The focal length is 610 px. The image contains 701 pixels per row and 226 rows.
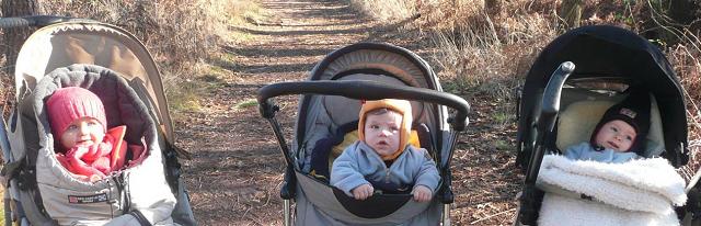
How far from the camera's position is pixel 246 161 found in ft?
17.4

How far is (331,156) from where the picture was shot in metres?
3.41

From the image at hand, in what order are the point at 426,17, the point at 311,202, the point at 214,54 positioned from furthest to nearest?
the point at 426,17 > the point at 214,54 > the point at 311,202

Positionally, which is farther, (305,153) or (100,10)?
(100,10)

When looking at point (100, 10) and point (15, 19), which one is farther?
point (100, 10)

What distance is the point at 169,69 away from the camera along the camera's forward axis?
764 centimetres

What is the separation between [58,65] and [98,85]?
0.23m

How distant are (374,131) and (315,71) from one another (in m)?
0.60

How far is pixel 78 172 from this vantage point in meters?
3.08

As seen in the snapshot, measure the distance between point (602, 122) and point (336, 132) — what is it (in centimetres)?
149

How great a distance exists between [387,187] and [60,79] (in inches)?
71.8

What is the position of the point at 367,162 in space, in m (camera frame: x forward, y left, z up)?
(3.04, -0.09, -0.25)

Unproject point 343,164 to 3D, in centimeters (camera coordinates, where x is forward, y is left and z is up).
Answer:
(296, 3, -25)

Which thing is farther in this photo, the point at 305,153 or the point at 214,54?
the point at 214,54

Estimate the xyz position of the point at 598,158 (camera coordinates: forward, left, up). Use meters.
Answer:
(3.12, -1.28, -0.23)

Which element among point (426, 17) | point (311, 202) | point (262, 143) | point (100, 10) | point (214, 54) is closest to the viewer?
point (311, 202)

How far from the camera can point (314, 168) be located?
128 inches

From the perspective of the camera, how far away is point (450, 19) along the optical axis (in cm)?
1046

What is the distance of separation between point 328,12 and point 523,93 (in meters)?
16.5

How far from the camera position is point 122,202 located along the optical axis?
3.02m

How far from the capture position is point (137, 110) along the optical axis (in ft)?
11.1

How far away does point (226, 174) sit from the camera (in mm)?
5016

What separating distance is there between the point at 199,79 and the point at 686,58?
566cm
